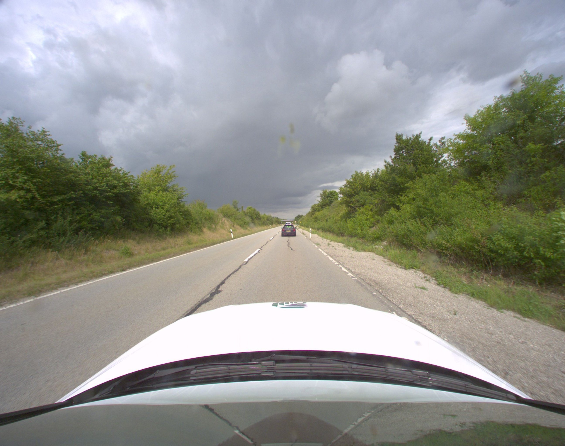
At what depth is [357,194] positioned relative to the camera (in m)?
23.7

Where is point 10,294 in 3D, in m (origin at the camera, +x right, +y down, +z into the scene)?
(-6.67, 1.73, 5.11)

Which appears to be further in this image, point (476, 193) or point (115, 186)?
point (115, 186)

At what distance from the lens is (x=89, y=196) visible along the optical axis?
38.1 ft

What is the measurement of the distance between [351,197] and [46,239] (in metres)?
23.7

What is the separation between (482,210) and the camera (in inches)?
315

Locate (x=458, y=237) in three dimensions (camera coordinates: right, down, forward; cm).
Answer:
(534, 48, 656)

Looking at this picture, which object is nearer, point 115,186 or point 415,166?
point 115,186

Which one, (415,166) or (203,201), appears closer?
(415,166)

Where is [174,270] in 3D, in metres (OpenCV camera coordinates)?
(-3.82, 1.64, 7.25)

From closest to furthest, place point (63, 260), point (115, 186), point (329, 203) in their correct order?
point (63, 260) → point (115, 186) → point (329, 203)

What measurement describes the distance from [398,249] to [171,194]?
744 inches

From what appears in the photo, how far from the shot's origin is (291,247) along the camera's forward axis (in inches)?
521

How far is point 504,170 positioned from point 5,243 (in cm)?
1963

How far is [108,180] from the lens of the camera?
11356 millimetres

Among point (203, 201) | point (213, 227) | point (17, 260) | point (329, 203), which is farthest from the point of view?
point (329, 203)

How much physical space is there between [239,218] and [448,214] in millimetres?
46931

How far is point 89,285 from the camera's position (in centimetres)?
559

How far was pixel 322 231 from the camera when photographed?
33510mm

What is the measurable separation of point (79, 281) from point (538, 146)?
1714 cm

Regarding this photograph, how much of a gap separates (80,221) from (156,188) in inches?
357

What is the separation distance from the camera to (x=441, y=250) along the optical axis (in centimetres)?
768

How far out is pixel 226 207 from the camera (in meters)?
48.2
